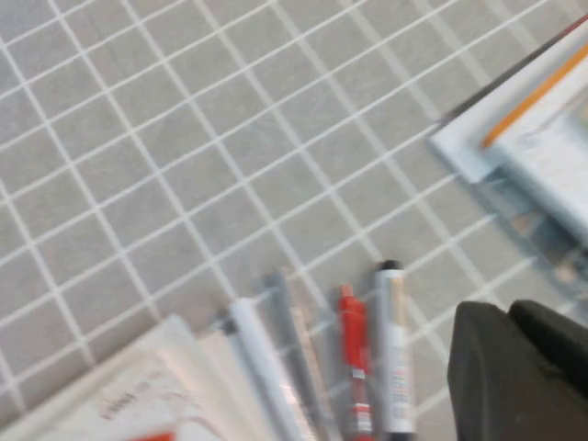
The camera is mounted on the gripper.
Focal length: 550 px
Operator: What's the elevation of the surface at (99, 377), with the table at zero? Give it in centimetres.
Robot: It's 2.2 cm up.
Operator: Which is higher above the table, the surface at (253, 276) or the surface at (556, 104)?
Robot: The surface at (556, 104) is higher.
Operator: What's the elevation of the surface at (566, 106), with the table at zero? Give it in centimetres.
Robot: Its height is 2.2 cm.
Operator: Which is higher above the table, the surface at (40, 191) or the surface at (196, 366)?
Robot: The surface at (196, 366) is higher.
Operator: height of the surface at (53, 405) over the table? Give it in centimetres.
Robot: It's 2.2 cm up.
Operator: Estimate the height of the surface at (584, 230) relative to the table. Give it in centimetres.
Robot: Its height is 1.8 cm.
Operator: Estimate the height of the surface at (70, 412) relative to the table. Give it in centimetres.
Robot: Its height is 3.6 cm.
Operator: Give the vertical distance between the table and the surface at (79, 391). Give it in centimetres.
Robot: Its height is 2.2 cm.
